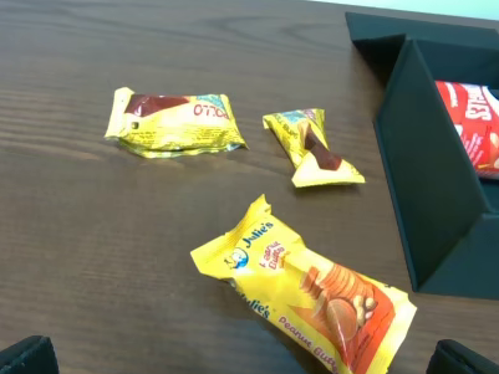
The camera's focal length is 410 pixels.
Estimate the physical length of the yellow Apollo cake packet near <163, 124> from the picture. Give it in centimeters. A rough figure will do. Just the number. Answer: 10
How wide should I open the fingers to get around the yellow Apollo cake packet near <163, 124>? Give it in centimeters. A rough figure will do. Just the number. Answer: 5
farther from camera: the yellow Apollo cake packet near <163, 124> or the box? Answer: yellow Apollo cake packet
